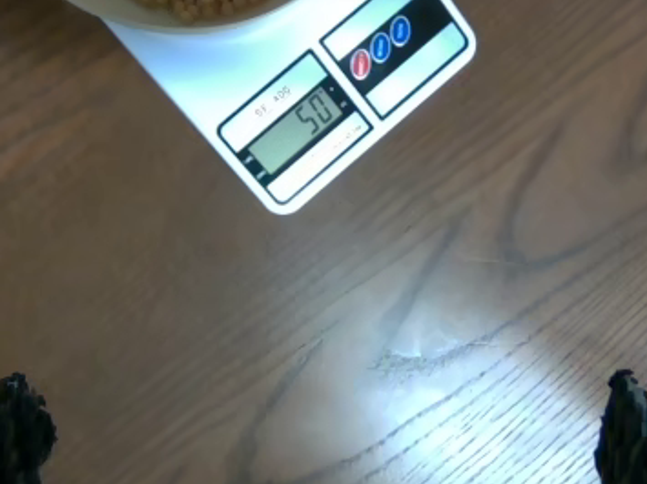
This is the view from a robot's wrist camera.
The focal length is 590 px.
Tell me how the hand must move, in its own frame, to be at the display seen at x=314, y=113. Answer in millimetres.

8 mm left, 22 mm down, 241 mm forward

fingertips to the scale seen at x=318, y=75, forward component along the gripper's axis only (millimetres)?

247 mm

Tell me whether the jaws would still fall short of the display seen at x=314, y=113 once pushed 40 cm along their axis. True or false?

false

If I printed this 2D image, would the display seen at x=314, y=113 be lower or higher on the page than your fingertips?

higher

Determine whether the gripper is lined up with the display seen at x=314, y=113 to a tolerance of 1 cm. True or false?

false

